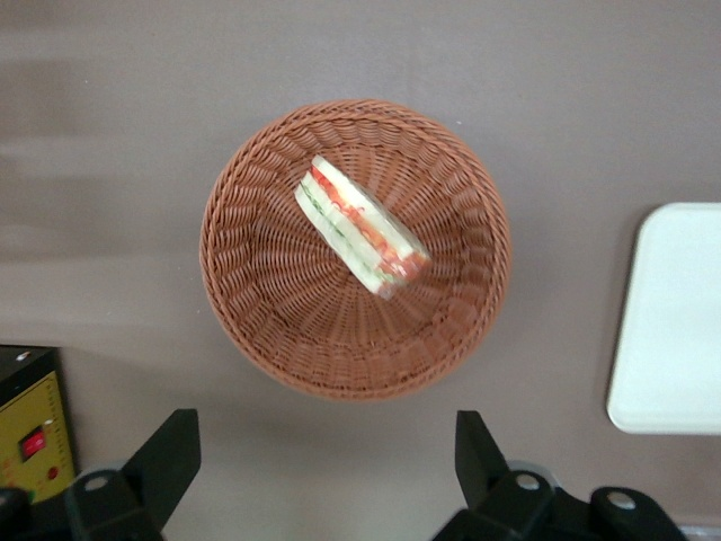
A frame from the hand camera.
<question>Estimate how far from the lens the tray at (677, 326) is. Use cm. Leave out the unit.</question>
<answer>48</answer>
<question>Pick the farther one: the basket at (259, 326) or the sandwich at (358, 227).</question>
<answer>basket</answer>
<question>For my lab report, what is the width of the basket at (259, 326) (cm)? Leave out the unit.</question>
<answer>29</answer>
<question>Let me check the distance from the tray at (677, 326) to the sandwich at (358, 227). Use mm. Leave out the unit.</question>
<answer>383</answer>
